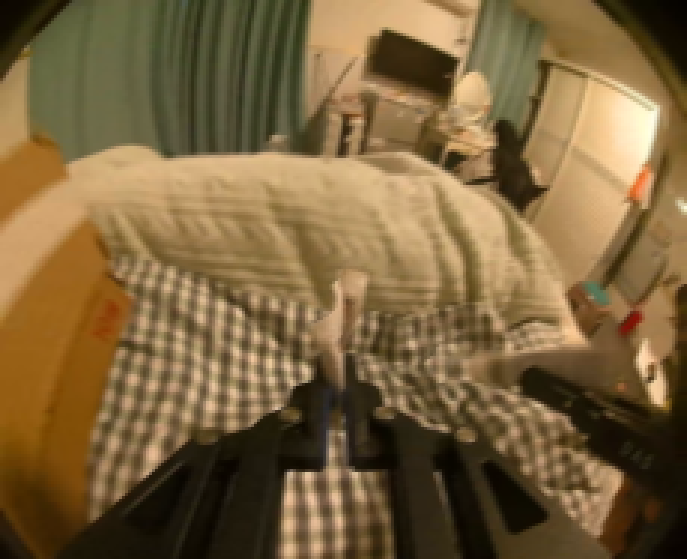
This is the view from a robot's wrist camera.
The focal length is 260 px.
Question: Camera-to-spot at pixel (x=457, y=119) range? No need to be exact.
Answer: 6 feet

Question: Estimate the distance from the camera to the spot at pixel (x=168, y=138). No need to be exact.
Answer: 4 feet

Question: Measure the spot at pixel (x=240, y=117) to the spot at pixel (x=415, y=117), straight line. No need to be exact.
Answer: 4 feet

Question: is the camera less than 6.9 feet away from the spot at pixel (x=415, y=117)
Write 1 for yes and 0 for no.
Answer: 1

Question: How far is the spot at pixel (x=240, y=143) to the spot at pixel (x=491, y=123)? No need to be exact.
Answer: 7 feet

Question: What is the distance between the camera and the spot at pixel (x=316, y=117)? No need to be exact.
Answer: 6 feet

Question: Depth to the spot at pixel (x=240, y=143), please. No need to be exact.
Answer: 6 feet

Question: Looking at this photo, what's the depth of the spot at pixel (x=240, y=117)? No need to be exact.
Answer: 5 feet

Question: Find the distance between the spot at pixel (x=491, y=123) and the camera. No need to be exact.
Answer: 6 feet

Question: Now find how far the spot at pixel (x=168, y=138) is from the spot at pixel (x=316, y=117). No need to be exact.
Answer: 4 feet

